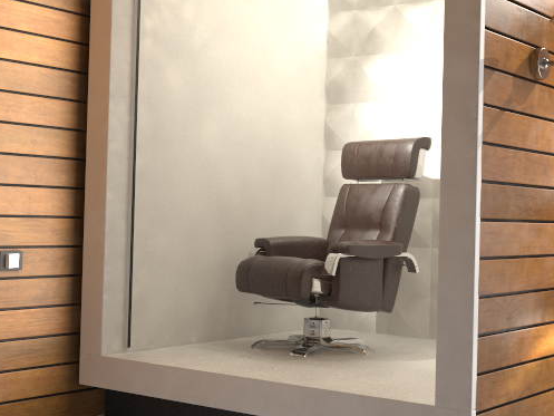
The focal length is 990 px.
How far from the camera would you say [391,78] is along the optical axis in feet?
18.3

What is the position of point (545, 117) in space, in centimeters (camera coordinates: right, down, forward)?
(105, -35, 381)

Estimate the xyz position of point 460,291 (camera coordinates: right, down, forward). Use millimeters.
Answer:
(637, 290, 3388)

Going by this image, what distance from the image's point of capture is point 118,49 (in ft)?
15.0

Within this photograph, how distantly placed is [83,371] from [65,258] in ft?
1.73

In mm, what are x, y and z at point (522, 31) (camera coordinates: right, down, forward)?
(915, -658, 3630)

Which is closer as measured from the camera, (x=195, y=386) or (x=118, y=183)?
(x=195, y=386)

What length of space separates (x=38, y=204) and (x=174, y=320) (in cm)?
90

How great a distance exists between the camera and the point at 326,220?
5793 millimetres

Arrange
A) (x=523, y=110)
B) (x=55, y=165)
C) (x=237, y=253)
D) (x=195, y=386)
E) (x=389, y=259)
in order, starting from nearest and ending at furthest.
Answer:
(x=523, y=110) < (x=195, y=386) < (x=55, y=165) < (x=389, y=259) < (x=237, y=253)

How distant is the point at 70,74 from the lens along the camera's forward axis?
4.59 metres

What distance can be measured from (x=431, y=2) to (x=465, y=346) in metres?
2.61

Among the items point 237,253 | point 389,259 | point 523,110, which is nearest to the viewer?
point 523,110

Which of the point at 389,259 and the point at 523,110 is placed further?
the point at 389,259

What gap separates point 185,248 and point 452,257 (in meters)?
1.85

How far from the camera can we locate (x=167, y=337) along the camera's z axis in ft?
15.9

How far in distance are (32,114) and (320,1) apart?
2053mm

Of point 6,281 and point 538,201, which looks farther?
point 6,281

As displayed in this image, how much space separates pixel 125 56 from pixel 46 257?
3.22 ft

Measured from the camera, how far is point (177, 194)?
4882 mm

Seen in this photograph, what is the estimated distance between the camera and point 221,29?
5.11 meters

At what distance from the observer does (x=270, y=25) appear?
5420 millimetres

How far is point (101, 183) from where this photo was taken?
4.54 metres
